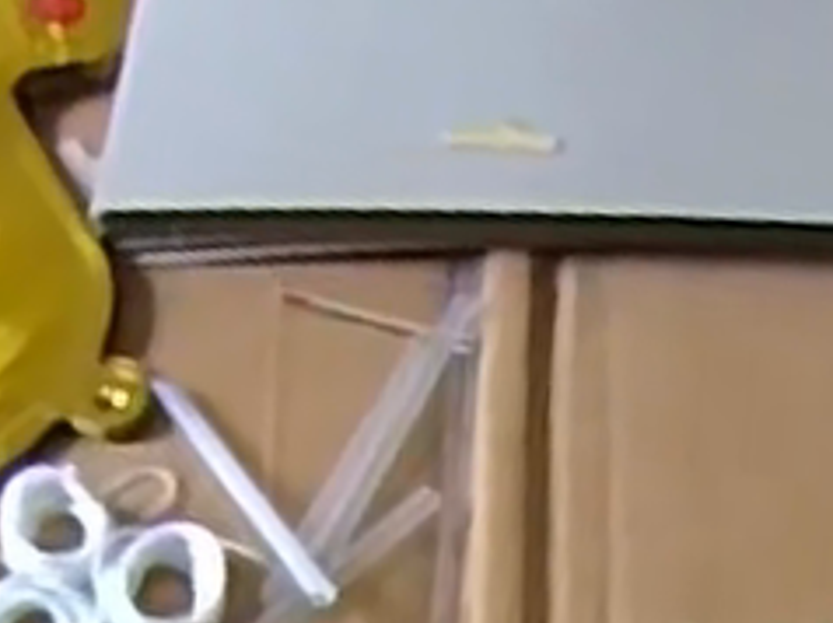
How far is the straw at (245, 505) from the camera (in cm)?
47.6
